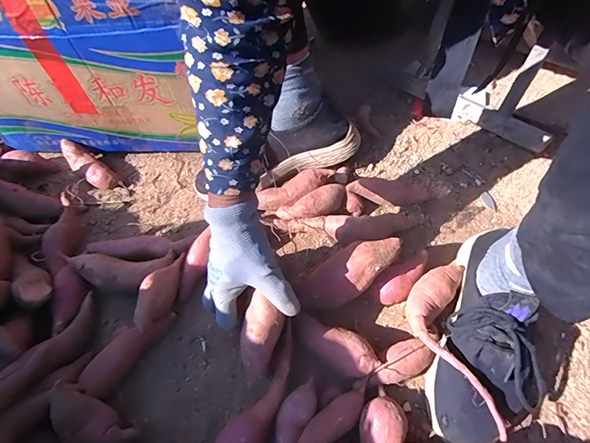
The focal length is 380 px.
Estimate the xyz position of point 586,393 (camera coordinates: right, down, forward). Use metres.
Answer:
(0.297, 0.175, 0.389)

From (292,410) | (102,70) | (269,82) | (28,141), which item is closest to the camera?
(269,82)

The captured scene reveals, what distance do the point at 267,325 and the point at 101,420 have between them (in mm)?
186

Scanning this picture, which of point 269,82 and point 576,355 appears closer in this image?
point 269,82

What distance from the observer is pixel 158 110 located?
1.833 feet

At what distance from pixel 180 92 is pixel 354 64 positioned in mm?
325

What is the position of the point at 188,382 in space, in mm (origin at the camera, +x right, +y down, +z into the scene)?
(-116, 175, 417)

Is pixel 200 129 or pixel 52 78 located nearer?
pixel 200 129

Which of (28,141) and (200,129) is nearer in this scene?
(200,129)

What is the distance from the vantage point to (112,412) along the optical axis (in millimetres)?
378

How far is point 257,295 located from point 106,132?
416 millimetres

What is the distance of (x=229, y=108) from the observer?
0.302m

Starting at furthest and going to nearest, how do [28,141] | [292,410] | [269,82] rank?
[28,141] → [292,410] → [269,82]

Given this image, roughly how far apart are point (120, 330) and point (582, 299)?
461 mm

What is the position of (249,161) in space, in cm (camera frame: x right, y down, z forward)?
(-3.9, -5.2, 32.8)

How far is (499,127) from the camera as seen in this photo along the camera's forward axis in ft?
1.869

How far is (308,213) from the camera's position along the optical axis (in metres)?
0.496

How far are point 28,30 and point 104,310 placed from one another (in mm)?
359

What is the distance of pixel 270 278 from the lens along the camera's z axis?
0.354 meters

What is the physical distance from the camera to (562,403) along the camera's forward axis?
38.5cm

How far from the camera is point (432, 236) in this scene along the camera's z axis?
1.656 ft

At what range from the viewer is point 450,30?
1.081ft

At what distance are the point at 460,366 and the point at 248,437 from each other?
0.679 ft
